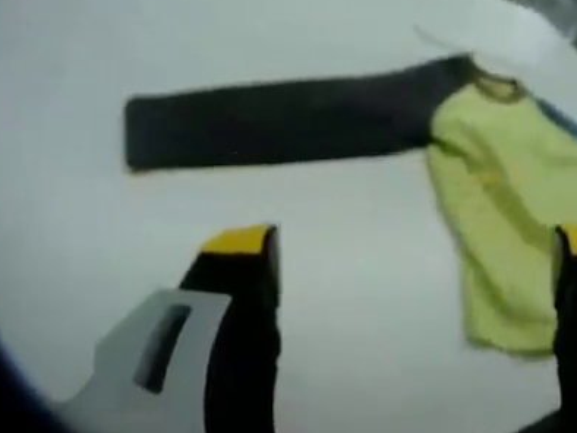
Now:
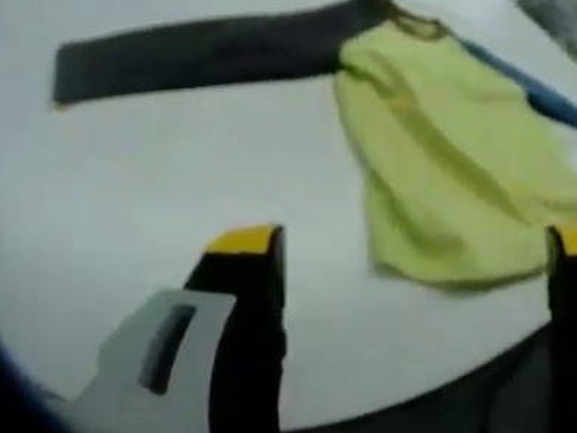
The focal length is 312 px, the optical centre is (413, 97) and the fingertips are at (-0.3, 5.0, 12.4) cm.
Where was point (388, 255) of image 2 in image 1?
[481, 328]
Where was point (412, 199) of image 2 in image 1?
[500, 273]
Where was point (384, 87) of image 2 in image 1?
[473, 160]
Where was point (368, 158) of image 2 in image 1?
[463, 238]
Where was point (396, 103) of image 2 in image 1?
[485, 177]
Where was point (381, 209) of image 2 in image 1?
[475, 287]
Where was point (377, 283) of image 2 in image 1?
[469, 353]
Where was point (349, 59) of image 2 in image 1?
[439, 131]
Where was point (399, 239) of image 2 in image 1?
[491, 313]
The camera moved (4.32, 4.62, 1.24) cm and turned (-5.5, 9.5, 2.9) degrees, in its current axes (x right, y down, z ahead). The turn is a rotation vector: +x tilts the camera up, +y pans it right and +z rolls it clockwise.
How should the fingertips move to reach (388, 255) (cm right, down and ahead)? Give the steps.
Same point in image 1: (481, 328)
Lens distortion: too large to triangulate
Estimated depth ≈ 19.4 cm
Right of the camera ≈ -1.7 cm
Down from the camera ≈ 10.8 cm
From the fingertips = (right, down, depth) - fingertips = (-1.7, 10.8, 19.4) - (-0.3, 5.0, 12.4) = (-1.4, 5.8, 7.0) cm
Between the fingers? no
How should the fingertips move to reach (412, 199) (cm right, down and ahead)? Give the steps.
Same point in image 1: (500, 273)
Lens distortion: too large to triangulate
Estimated depth ≈ 24.1 cm
Right of the camera ≈ -0.1 cm
Down from the camera ≈ 8.2 cm
From the fingertips = (right, down, depth) - fingertips = (-0.1, 8.2, 24.1) - (-0.3, 5.0, 12.4) = (0.2, 3.2, 11.7) cm
Between the fingers? no
